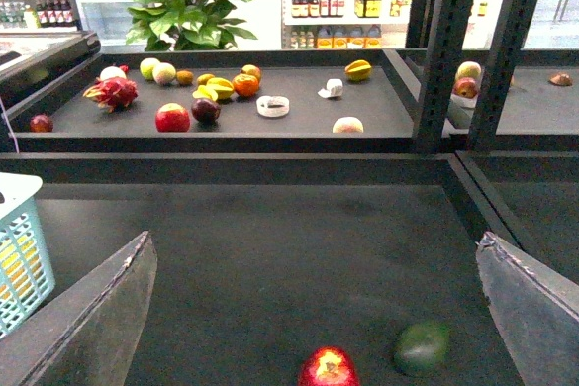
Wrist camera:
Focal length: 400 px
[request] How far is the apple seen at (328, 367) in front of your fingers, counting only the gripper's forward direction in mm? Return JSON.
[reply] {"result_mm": 190}
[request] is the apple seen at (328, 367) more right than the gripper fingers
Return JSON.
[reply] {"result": true}
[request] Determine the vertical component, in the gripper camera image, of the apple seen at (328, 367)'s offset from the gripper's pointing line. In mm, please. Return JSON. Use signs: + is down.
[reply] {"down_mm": 368}
